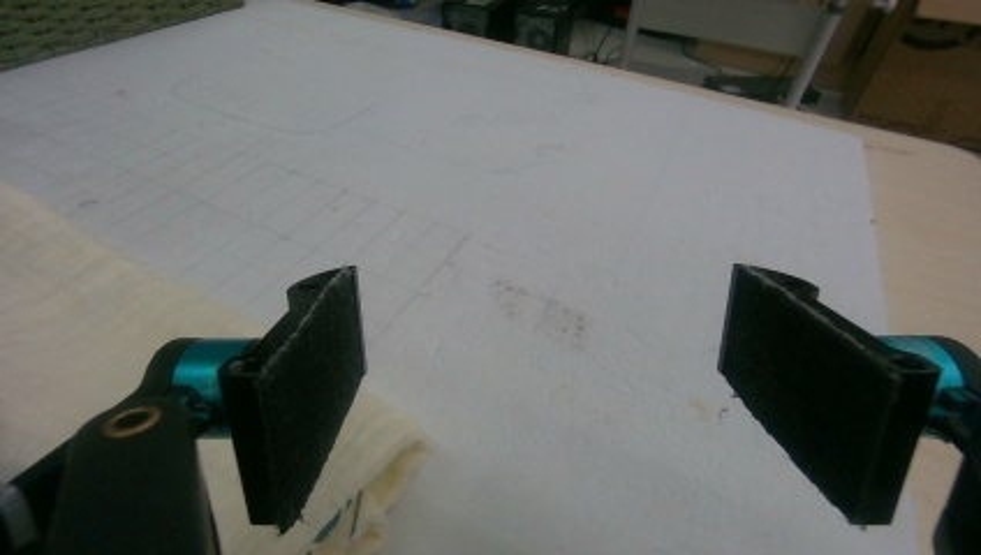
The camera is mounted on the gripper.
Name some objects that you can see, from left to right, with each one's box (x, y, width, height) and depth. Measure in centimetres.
cream cloth: [0, 185, 428, 370]; 20.1 cm
cardboard box: [844, 0, 137, 150]; 177.9 cm

